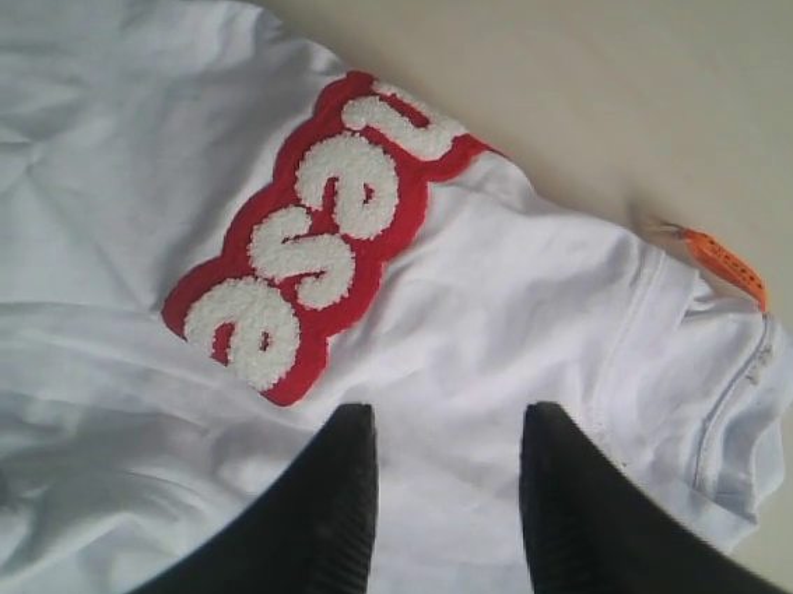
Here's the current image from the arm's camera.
Based on the photo, the length of the lettering at pixel 316,228 is estimated at 13.0 centimeters.
The tag at pixel 727,269 appears at a camera distance of 31.3 centimeters.
A gripper closing on the lettering at pixel 316,228 needs an opening of about 6.2 centimeters.
